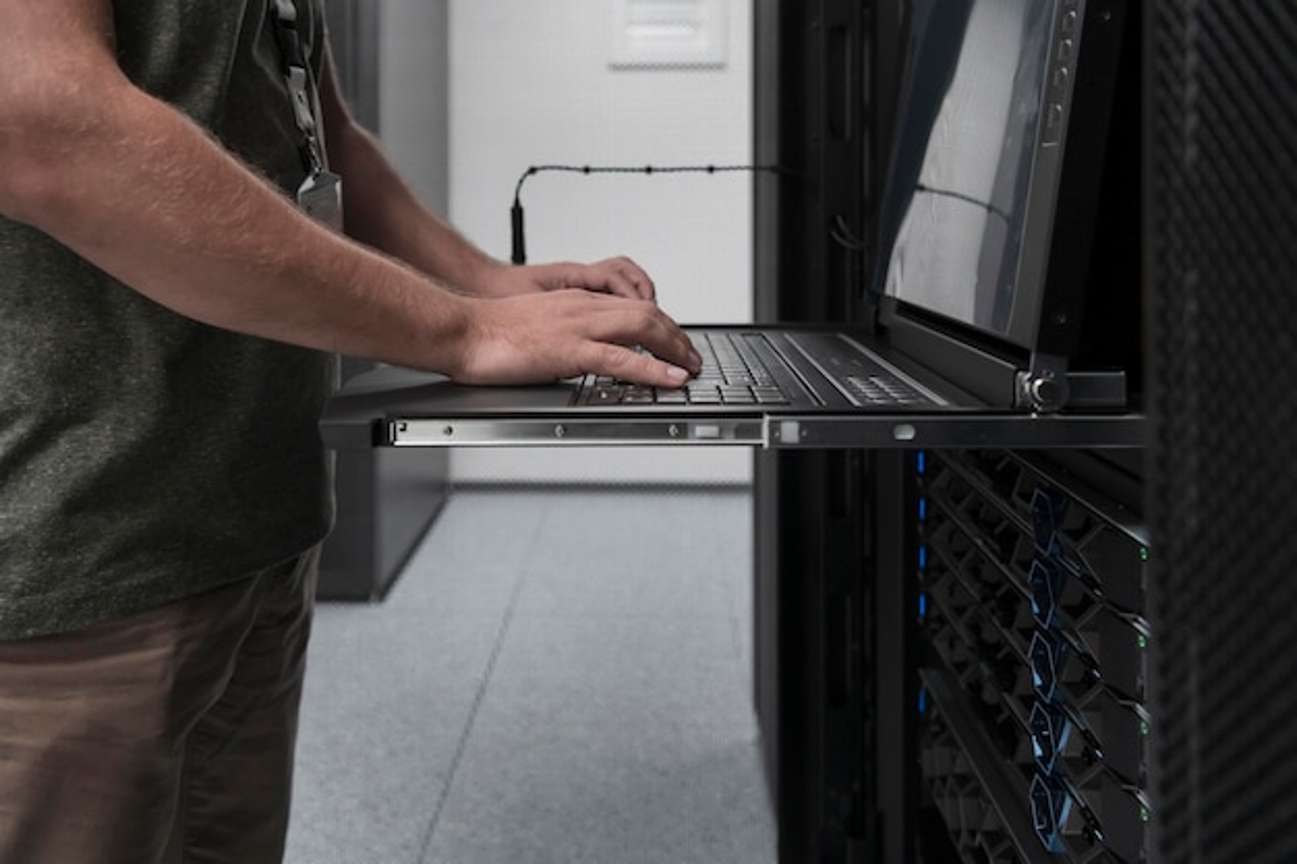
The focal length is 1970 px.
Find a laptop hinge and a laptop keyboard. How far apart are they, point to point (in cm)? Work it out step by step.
Laptop hinge: pixel (1068, 386), depth ≈ 133.9 cm
Laptop keyboard: pixel (707, 386), depth ≈ 145.1 cm
Gap in the image plane ≈ 24.2 cm
Depth gap = 145.1 - 133.9 = 11.2 cm
Distance = sqrt(gap in the image plane^2 + depth gap^2) = sqrt(24.2^2 + 11.2^2) = 26.7 cm
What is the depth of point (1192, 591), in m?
0.857
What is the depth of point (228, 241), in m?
1.347
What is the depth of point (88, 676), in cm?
150.8
